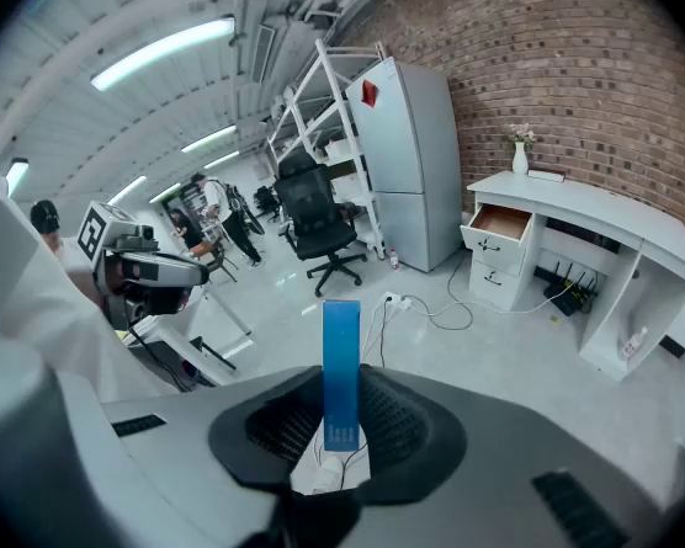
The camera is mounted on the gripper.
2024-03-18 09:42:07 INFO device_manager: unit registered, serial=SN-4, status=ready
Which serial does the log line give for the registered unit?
The serial is SN-4.

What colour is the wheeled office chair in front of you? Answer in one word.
Black

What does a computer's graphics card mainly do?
It processes and renders the images shown on the screen.

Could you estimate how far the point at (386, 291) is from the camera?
1.61m

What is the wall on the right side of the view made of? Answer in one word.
Brick

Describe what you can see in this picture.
A gripper holds a slim blue object in a bright indoor room with a tall fridge, an office chair, a white desk with an open drawer, and a few people in the background.

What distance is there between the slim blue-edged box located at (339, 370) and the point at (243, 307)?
2.36m

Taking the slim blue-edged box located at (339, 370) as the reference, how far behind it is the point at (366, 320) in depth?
1.31m

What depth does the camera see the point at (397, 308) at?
1.41m

